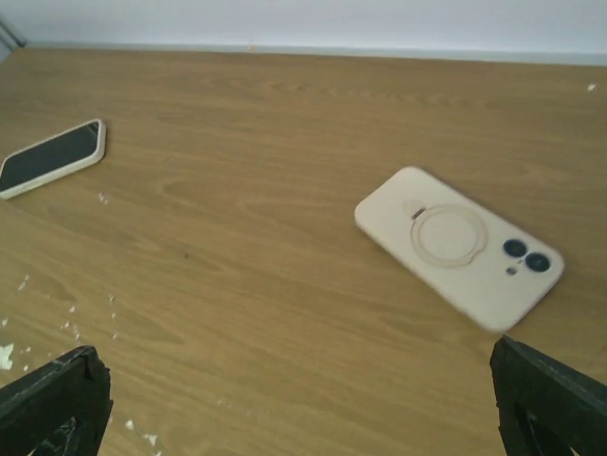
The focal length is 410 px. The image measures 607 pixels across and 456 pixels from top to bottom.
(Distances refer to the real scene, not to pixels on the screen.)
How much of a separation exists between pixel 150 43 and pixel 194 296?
48.1 cm

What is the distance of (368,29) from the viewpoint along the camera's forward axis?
485mm

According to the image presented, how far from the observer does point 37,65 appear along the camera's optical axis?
69.4 cm

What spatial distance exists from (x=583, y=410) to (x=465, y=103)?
0.385 m

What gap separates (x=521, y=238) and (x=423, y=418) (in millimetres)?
148

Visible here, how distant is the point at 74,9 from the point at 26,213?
38.2 cm

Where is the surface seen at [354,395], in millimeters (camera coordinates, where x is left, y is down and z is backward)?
(-36, 118, -287)

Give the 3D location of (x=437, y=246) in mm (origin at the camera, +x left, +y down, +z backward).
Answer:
(-104, 15, -317)

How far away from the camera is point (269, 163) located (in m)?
0.426

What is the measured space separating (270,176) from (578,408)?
368mm

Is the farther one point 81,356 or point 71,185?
point 71,185

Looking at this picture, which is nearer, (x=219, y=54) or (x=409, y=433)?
(x=409, y=433)

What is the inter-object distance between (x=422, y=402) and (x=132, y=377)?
9.22 inches

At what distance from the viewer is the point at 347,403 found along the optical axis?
0.936ft

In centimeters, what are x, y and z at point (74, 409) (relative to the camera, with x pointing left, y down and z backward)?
(4.6, 3.6, -8.0)

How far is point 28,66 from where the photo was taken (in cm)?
70.2

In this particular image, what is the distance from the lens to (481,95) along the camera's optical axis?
15.76 inches

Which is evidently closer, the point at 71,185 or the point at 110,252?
the point at 110,252

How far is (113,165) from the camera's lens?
0.493 m

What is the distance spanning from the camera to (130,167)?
1.581ft

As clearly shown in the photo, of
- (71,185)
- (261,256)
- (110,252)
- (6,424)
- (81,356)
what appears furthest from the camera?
(71,185)

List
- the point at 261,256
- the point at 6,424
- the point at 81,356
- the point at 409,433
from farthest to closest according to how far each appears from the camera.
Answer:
1. the point at 261,256
2. the point at 409,433
3. the point at 81,356
4. the point at 6,424

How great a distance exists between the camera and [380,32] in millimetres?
482
